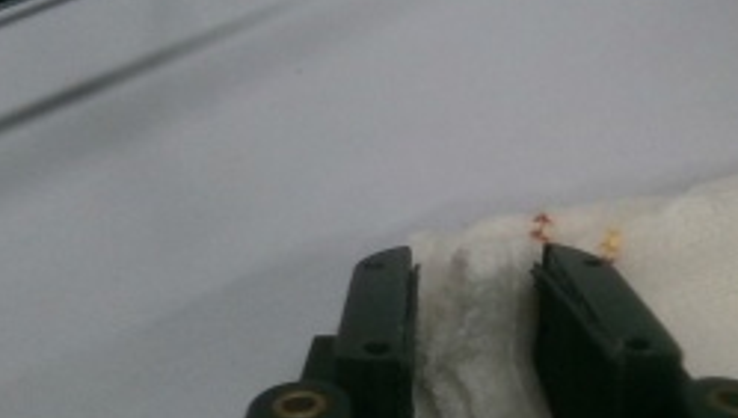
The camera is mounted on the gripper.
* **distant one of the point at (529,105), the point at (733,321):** point at (529,105)
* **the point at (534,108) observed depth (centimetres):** 14.2
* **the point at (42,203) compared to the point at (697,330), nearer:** point at (697,330)
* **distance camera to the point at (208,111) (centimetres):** 12.9
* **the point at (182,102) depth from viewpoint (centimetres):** 12.9
